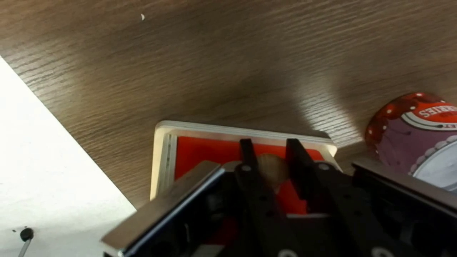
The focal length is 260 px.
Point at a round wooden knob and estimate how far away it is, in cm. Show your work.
Location: (272, 169)
Edge pixels: (265, 154), (282, 182)
Size in the image = √((282 − 265)² + (182 − 154)²) = 33 px
Physical size ≈ 2.0 cm
Depth = focal length × physical size ÷ size in the image = 260 × 2.0 ÷ 33 = 15.8 cm
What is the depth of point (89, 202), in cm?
129.4
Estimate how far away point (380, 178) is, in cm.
11.5
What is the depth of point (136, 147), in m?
0.211
